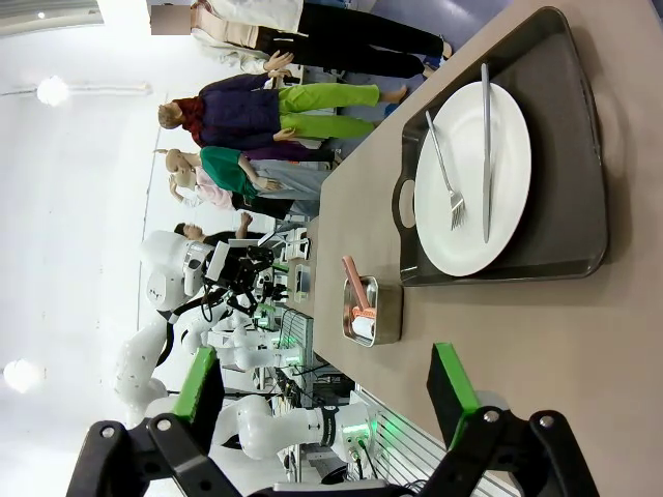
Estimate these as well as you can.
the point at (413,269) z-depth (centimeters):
60.8
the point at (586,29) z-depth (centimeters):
27.9
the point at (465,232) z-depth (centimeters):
47.6
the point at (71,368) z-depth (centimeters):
359.5
